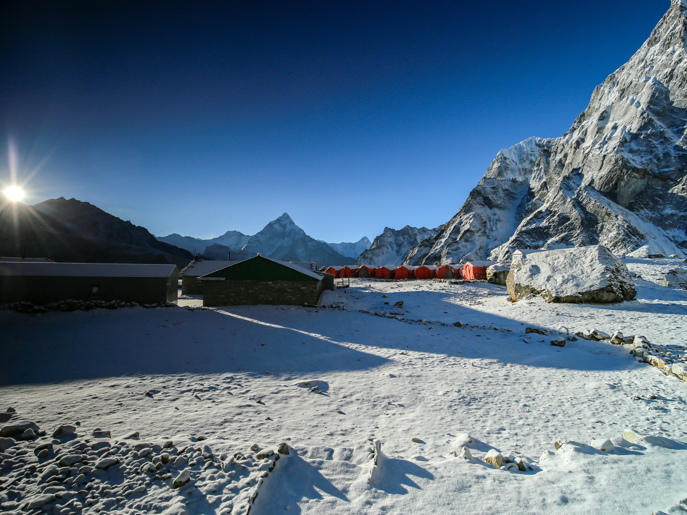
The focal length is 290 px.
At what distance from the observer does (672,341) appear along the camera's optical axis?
455 inches

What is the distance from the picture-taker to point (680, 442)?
16.8ft

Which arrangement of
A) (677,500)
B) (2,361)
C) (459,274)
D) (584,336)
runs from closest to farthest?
(677,500) → (2,361) → (584,336) → (459,274)

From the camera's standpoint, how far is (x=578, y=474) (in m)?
4.26

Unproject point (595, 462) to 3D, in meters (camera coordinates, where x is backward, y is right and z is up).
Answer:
(-4.53, 4.12, -3.35)

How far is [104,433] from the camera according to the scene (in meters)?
5.54

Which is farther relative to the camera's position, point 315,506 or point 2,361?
point 2,361

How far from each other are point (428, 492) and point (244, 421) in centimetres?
420

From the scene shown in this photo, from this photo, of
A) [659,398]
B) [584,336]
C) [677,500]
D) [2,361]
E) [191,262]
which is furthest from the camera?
[191,262]

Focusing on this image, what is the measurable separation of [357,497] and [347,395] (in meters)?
4.17

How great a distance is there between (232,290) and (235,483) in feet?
66.4

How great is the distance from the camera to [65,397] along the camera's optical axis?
7.58 meters

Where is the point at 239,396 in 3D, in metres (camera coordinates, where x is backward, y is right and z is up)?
(-7.98, -2.79, -3.77)

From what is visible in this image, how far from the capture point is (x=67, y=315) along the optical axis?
56.3 ft

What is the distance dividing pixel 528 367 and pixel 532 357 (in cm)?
139

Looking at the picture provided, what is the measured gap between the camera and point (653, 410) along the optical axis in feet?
21.8

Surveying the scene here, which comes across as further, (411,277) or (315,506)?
(411,277)

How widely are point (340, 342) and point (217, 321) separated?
7852 millimetres

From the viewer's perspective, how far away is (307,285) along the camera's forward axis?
76.5 feet

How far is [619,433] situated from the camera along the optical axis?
5773 mm

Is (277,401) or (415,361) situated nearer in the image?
(277,401)

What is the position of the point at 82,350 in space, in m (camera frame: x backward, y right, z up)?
(-11.84, -10.16, -3.66)

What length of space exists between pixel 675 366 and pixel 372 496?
10.9m
